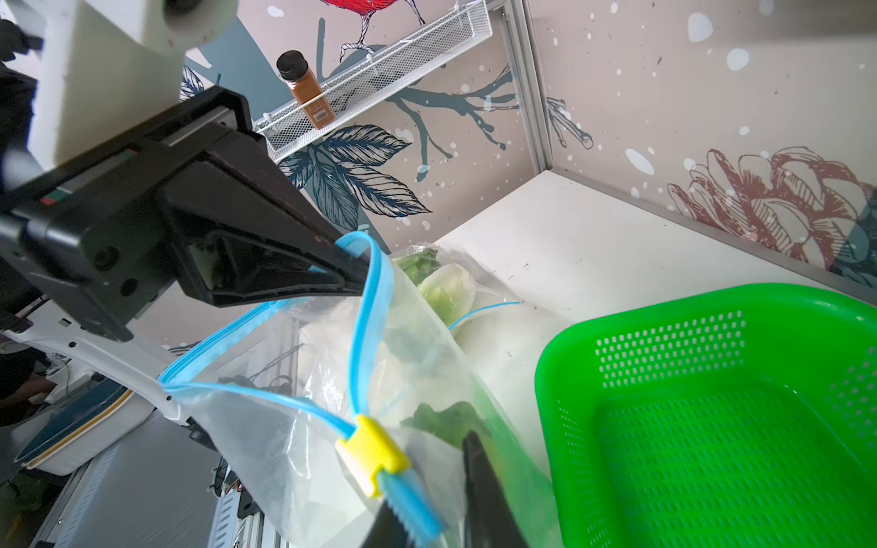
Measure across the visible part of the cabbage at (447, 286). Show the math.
True span ~ 8.2 cm
Opposite edges: (435, 270), (467, 312)
Span in pixels = sqrt((467 - 435)**2 + (312 - 270)**2) = 53 px
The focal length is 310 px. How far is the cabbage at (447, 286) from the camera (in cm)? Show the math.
Distance from the camera = focal length * true span / span in pixels = 310 * 8.2 / 53 = 48.0 cm
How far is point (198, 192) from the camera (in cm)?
11.2
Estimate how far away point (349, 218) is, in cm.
72.8
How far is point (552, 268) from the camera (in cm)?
53.6
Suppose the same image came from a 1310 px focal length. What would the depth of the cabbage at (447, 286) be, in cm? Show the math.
Distance from the camera = focal length * true span / span in pixels = 1310 * 8.2 / 53 = 202.7 cm
